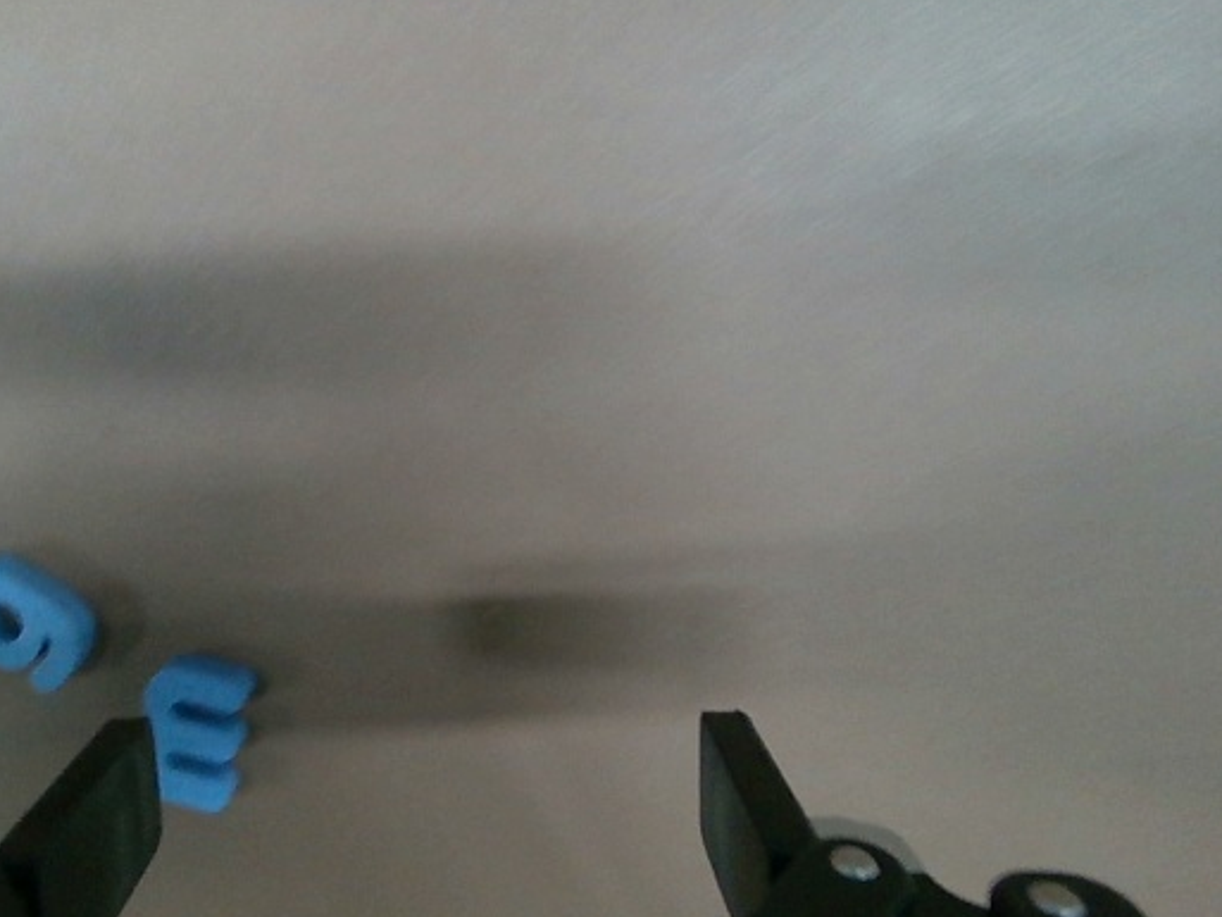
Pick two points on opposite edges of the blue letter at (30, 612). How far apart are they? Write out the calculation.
True span ≈ 2.6 cm
Edge pixels: (0, 668), (49, 578)
Span in pixels = √((49 - 0)² + (668 - 578)²) = 102 px
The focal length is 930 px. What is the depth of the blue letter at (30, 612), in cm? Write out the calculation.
Depth = focal length · true span / span in pixels = 930 · 2.6 / 102 = 23.7 cm
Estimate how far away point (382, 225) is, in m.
0.203
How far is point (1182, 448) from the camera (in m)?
0.194
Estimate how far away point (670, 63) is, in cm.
19.0
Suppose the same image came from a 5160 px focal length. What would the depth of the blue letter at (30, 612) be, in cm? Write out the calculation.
Depth = focal length · true span / span in pixels = 5160 · 2.6 / 102 = 131.5 cm
